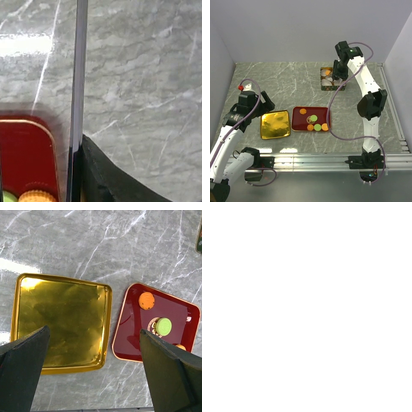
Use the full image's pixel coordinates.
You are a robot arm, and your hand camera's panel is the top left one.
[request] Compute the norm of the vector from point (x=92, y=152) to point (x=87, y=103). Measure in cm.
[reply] 21.9 cm.
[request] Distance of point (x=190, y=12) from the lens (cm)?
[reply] 29.1 cm.
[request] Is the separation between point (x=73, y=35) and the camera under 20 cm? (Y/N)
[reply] N.
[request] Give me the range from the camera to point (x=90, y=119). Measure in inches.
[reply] 13.7 in.
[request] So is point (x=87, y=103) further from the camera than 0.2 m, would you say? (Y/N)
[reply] Y.
